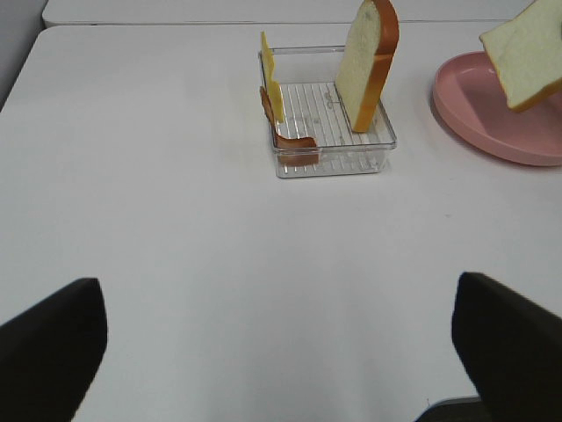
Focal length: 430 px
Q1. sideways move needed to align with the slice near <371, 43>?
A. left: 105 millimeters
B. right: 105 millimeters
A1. B

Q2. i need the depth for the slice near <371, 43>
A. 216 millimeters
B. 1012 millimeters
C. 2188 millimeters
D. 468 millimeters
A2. D

